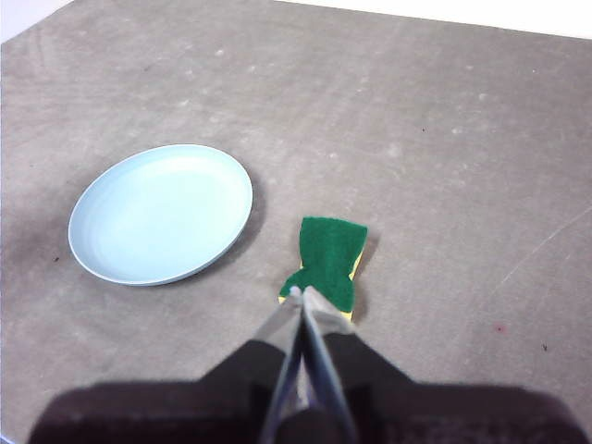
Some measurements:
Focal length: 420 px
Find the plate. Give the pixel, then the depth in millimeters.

<162, 212>, 484mm

